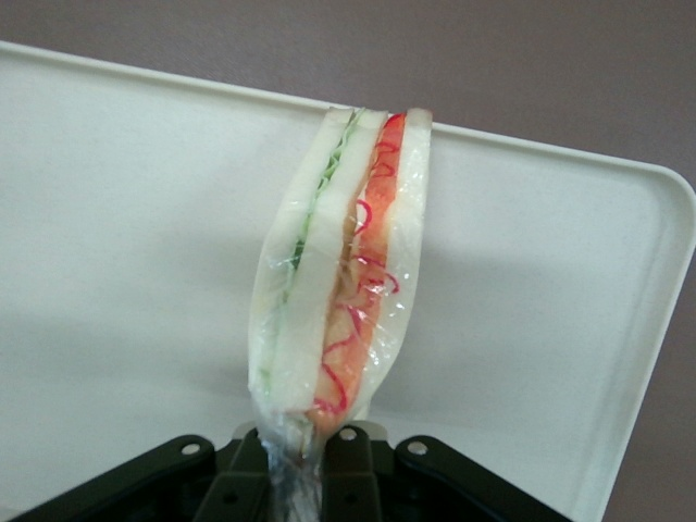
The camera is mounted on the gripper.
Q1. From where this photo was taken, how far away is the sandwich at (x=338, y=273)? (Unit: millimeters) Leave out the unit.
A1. 135

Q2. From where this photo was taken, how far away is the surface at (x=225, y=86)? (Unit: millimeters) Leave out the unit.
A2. 198

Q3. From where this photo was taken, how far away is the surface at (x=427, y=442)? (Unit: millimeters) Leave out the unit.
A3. 111

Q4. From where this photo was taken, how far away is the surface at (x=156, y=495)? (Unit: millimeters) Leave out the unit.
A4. 96

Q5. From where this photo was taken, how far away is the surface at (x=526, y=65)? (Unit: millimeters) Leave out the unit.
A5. 207

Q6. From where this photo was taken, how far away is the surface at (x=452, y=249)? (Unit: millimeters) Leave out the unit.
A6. 223

